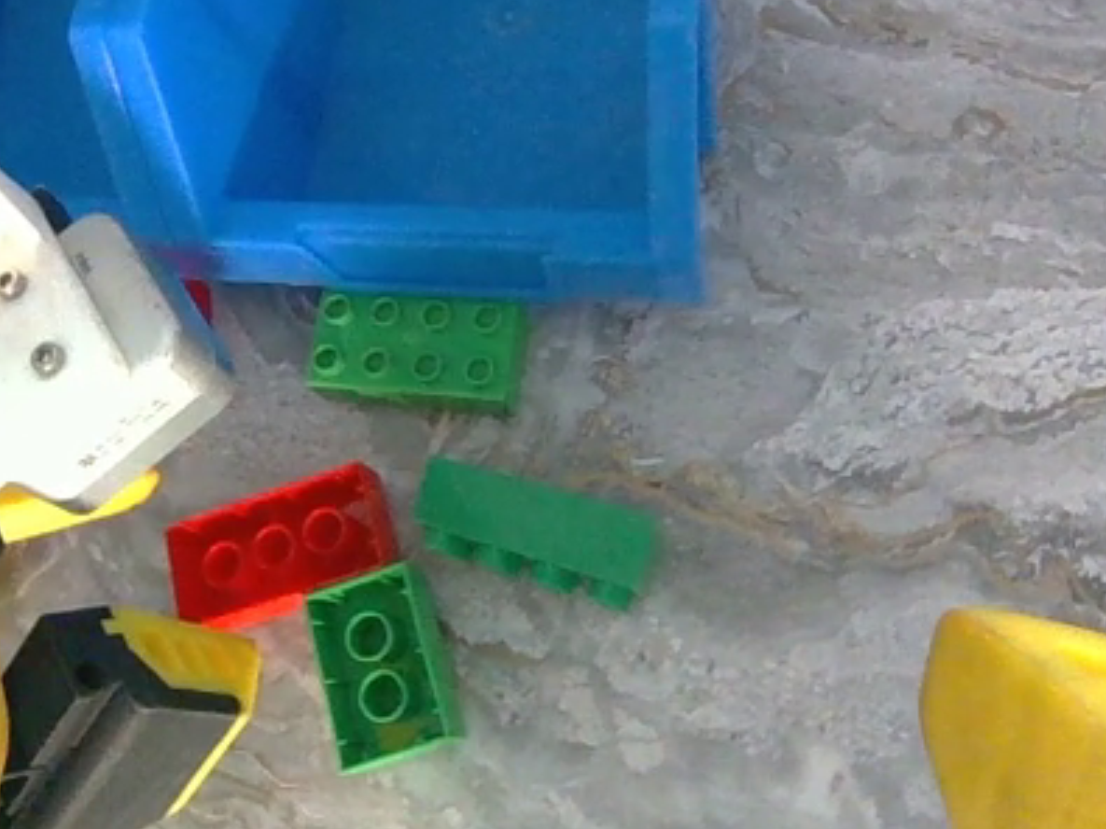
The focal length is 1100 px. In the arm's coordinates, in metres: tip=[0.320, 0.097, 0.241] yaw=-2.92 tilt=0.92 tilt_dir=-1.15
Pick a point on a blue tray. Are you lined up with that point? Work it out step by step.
Blue tray: pixel (393, 259)
Where the gripper would land if it went straight down: (681, 751)
Offset right in the image ≈ -0.065 m
Offset up in the image ≈ 0.129 m
Image right, in the arm's axes = (cos(yaw), sin(yaw)) = (cos(-2.92), sin(-2.92)) = (-0.976, -0.220)
Image up, in the arm's axes = (-sin(yaw), cos(yaw)) = (0.220, -0.976)
Move = offset right · image right + offset up · image up = -0.065 · (-0.976, -0.220) + 0.129 · (0.220, -0.976) = (0.092, -0.112) m
Goal = tip + move = (0.320, 0.097) + (0.092, -0.112) = (0.412, -0.015) m
Length of the move = √(0.092² + (-0.112)²) = 0.145 m
Lined up (within 0.02 m)? 0.145 ≥ 0.02, so no
